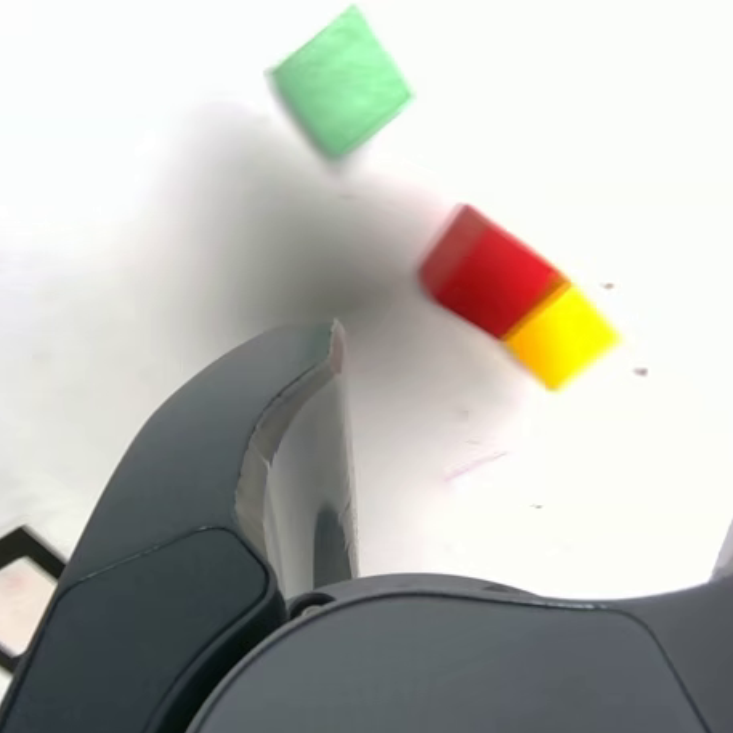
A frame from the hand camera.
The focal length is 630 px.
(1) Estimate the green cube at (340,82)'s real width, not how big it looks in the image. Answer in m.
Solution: around 0.041 m
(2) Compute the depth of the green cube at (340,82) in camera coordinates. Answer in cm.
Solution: around 22.5 cm
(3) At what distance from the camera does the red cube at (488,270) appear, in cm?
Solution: around 26.2 cm
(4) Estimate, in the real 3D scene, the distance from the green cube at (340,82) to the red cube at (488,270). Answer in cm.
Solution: around 9.5 cm
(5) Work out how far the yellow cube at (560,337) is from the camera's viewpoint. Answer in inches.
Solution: around 11.0 in
